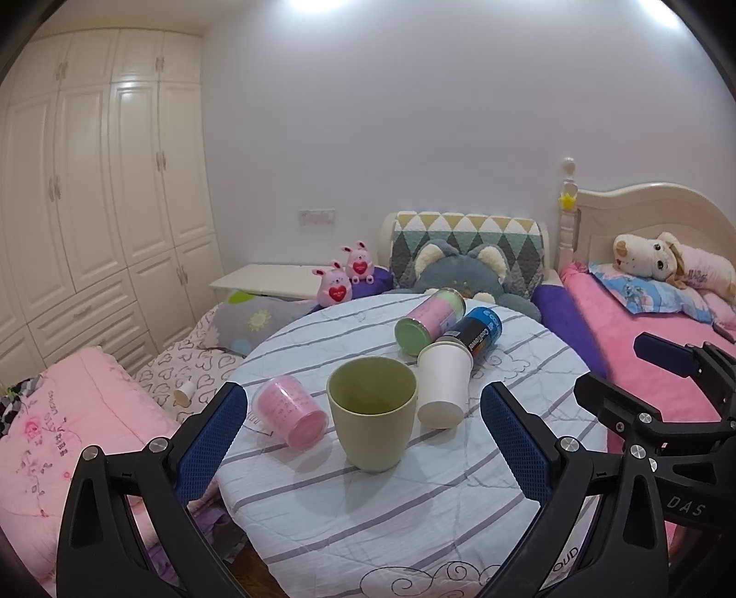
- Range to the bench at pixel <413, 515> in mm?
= 195
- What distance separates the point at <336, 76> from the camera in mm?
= 1109
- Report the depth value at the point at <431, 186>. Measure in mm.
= 1207
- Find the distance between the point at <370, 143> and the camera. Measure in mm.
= 1222
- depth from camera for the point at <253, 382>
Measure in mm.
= 384
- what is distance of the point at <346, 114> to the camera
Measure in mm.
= 1195
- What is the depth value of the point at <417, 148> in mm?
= 1150
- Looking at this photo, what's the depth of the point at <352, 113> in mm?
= 1181
